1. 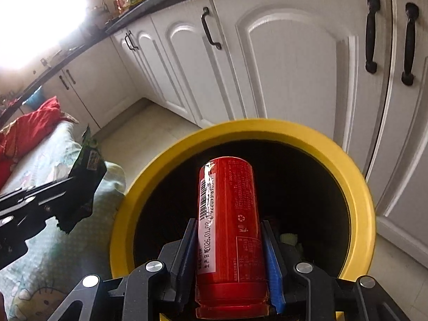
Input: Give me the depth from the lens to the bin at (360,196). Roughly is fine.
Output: 17 cm
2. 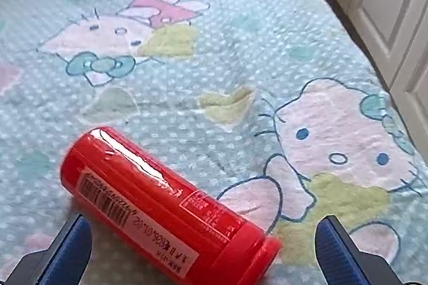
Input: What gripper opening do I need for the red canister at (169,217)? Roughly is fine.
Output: 3 cm
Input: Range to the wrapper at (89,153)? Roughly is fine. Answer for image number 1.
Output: 13 cm
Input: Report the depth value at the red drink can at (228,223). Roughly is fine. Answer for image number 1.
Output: 10 cm
